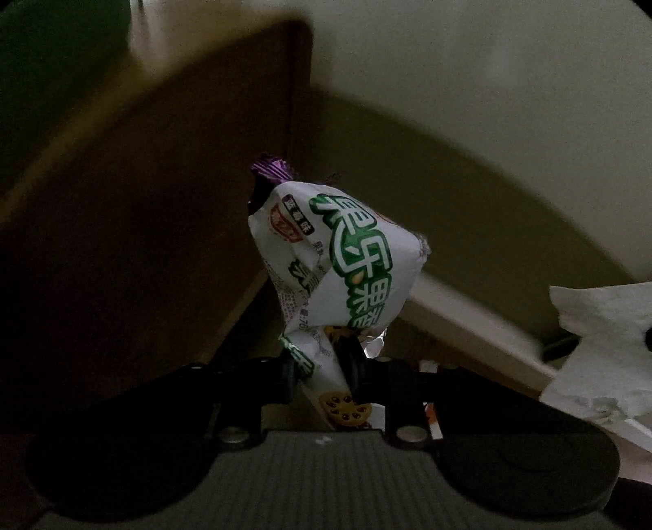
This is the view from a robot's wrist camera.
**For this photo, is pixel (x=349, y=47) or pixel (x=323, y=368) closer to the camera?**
It looks like pixel (x=323, y=368) is nearer.

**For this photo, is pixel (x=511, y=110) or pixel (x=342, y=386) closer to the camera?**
It looks like pixel (x=342, y=386) is nearer.

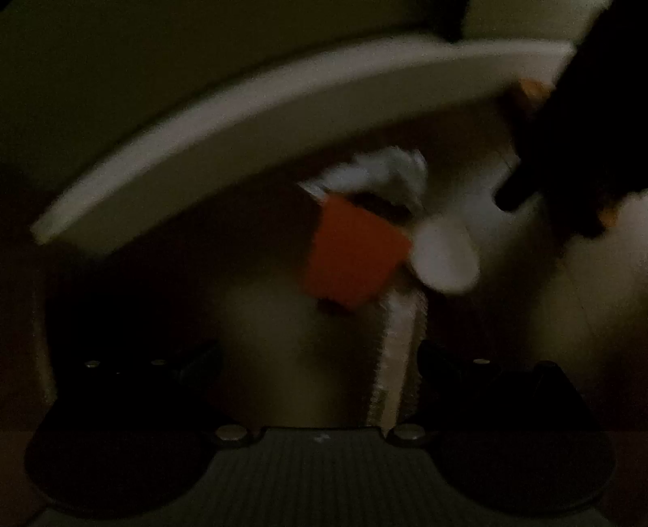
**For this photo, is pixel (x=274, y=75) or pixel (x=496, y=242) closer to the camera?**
It looks like pixel (x=274, y=75) is nearer.

